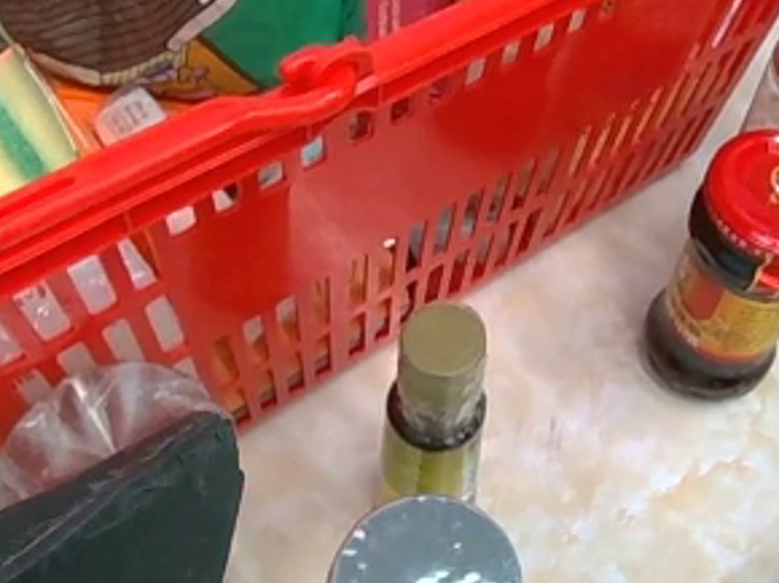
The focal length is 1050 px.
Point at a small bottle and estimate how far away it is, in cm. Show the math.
Position in the image: (439, 404)
Edges: (388, 402), (484, 402)
Size in the image = 484 - 388 = 96 px
Real size ≈ 3.5 cm
Distance = focal length * real size / size in the image = 1050 * 3.5 / 96 = 38.3 cm
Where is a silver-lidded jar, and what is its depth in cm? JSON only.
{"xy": [425, 581], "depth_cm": 30.6}
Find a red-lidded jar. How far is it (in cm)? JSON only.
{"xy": [777, 205], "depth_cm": 41.9}
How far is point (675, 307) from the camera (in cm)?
48.2
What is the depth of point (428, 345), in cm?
34.5
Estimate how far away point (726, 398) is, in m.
0.52
